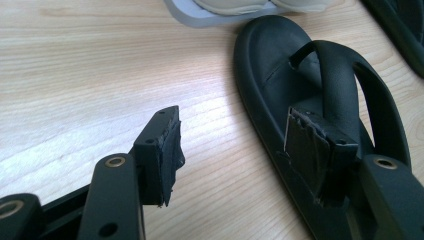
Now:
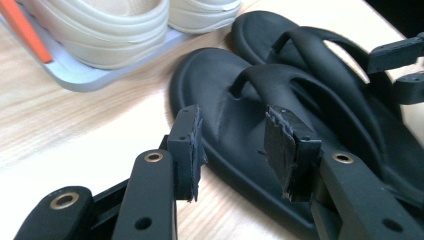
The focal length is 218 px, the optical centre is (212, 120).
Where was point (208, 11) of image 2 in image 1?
out of view
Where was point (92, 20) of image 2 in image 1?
out of view
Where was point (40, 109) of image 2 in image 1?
[153, 27]
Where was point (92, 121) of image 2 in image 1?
[190, 51]
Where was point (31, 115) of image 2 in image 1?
[146, 29]
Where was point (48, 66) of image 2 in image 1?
out of view
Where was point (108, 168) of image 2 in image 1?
[195, 92]
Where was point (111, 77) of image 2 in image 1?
[212, 21]
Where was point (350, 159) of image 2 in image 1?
on the gripper
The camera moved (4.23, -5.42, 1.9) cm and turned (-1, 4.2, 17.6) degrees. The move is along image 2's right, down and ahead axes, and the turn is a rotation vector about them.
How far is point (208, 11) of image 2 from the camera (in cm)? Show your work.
Match in image 1: out of view, so can't triangulate
Depth by eye: about 19.7 cm
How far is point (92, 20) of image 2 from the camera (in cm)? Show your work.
Match in image 1: out of view, so can't triangulate
Depth by eye: about 14.0 cm
